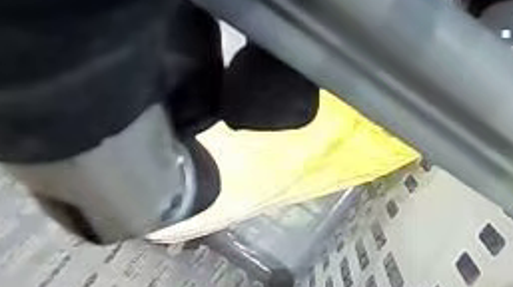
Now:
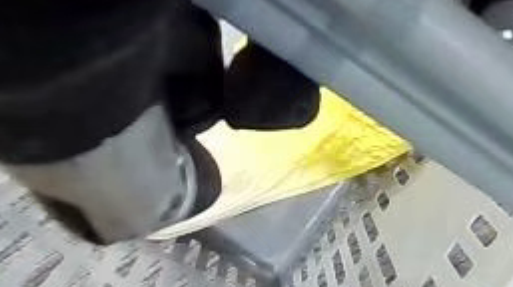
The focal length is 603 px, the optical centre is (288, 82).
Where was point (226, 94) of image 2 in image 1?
on the gripper
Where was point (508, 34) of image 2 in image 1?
on the gripper
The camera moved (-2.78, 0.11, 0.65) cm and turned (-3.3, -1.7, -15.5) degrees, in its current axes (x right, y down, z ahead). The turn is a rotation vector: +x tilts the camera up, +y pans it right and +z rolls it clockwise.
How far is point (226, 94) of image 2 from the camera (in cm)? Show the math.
In image 1: it moves with the camera, so can't triangulate
Depth ≈ 11.4 cm
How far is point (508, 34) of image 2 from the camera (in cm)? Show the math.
In image 1: it moves with the camera, so can't triangulate
Depth ≈ 11.5 cm
